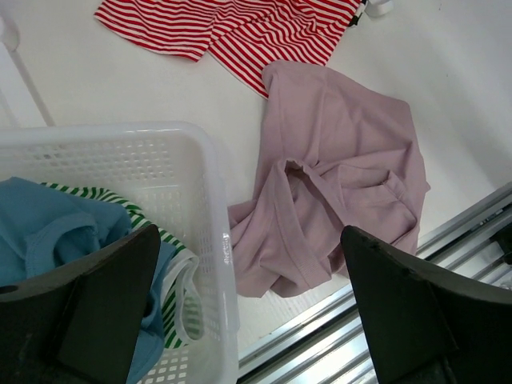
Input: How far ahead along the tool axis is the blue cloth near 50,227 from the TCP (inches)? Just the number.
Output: 2.5
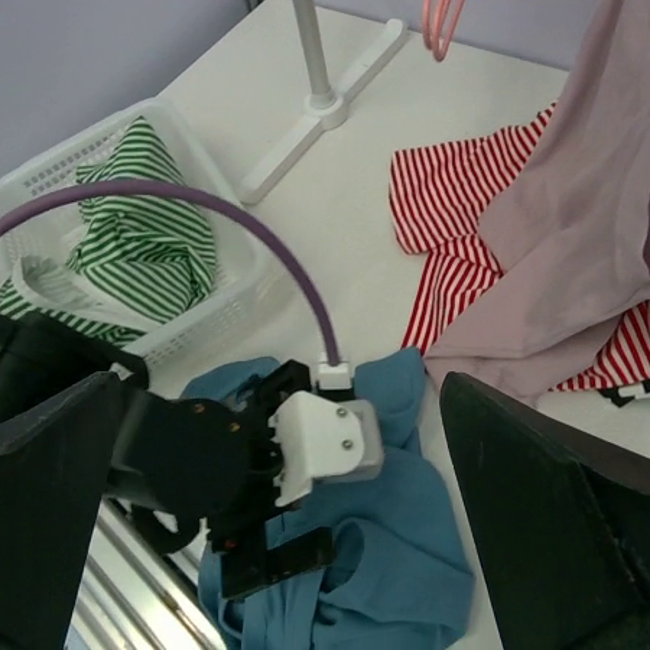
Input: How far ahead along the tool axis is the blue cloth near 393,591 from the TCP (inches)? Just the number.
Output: 1.1
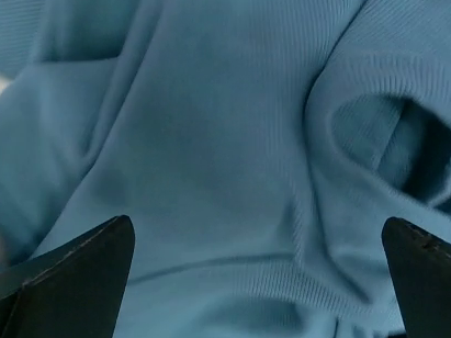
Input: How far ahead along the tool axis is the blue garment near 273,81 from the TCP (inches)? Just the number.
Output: 1.5
